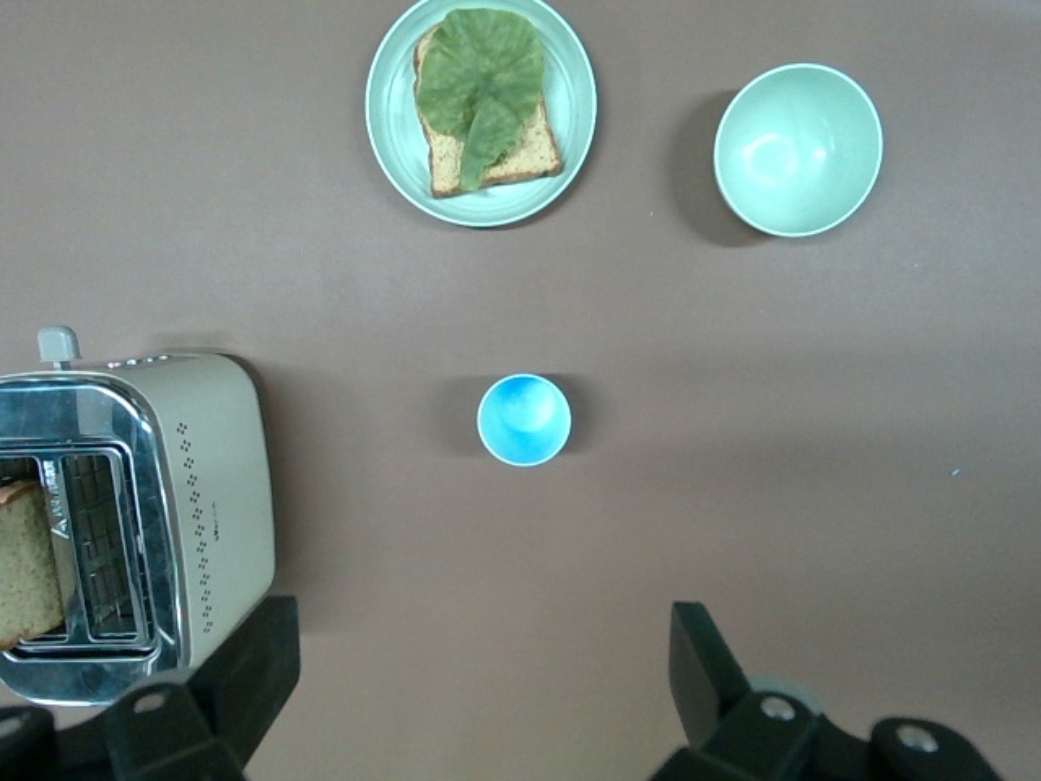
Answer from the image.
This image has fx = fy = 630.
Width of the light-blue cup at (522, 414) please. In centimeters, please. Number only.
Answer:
8.2
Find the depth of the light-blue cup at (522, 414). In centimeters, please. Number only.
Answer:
59.5
